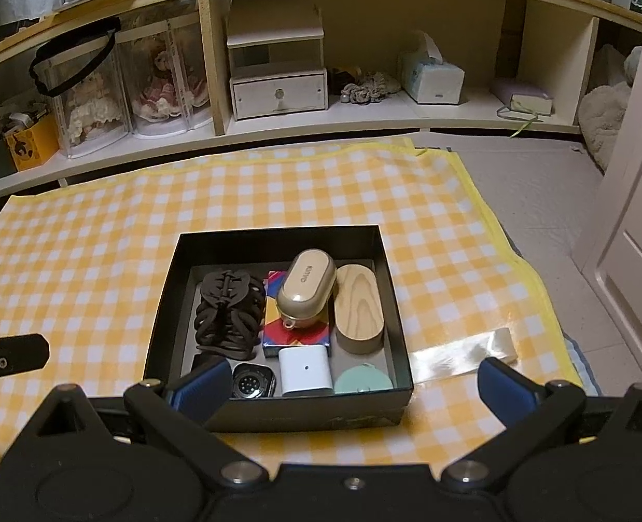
Between pixel x=406, y=367 and pixel x=271, y=220, the one that comes first in depth is pixel x=406, y=367.
Pixel x=94, y=86 has a depth from the camera of 24.2 inches.
Straight-line distance, pixel x=406, y=367 to pixel x=261, y=337: 5.6 inches.
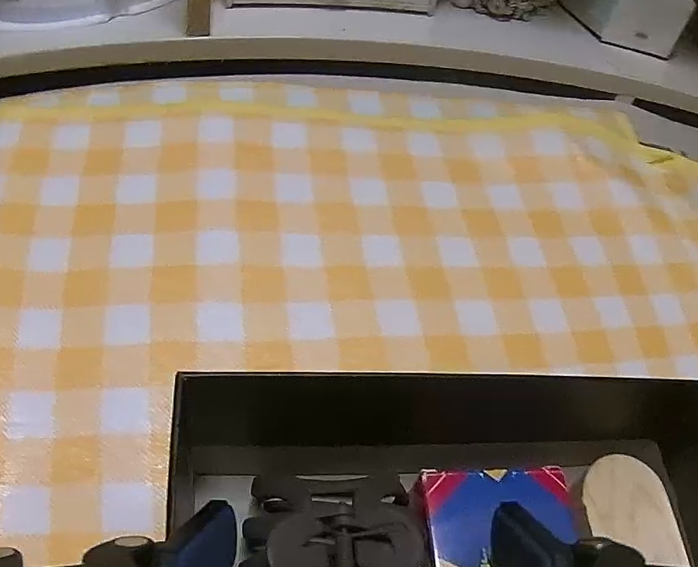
Between pixel x=319, y=335 and pixel x=170, y=73, the one that comes first in depth is pixel x=319, y=335.
Pixel x=394, y=310 has a depth from the camera of 11.1 inches.
Straight-line distance, pixel x=41, y=291 to pixel x=170, y=73: 9.4 inches.
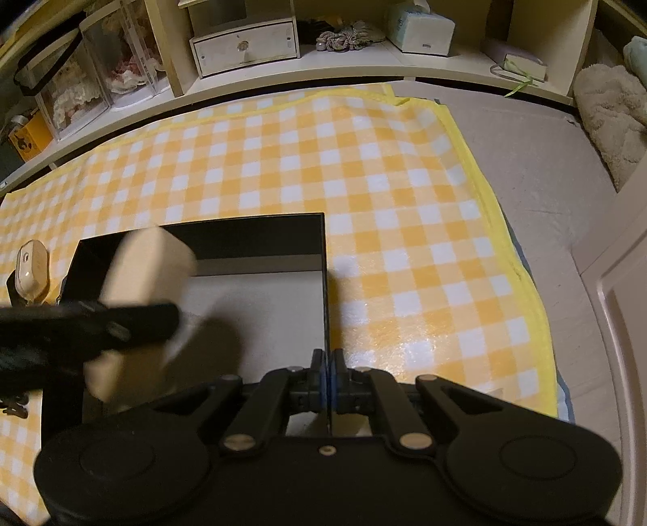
Between pixel x=466, y=151 and pixel x=486, y=284, the one that comes first in depth is pixel x=486, y=284.
Pixel x=215, y=372 has a depth from the camera of 7.6 inches.
Straight-line distance, pixel x=249, y=324 to pixel x=466, y=151: 9.8 inches.
